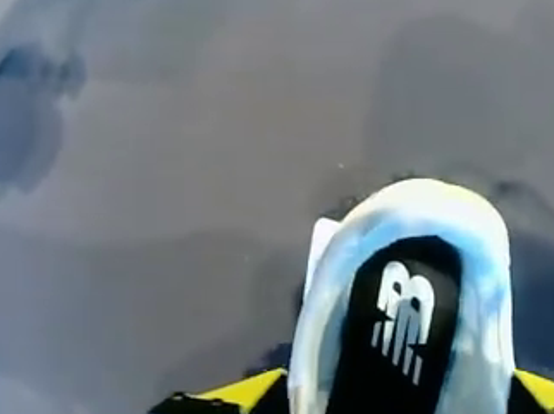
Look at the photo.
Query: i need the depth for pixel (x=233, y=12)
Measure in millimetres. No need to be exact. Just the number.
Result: 269
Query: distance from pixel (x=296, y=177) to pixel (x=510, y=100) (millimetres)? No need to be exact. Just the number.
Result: 171
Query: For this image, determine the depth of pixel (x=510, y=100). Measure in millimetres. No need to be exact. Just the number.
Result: 225
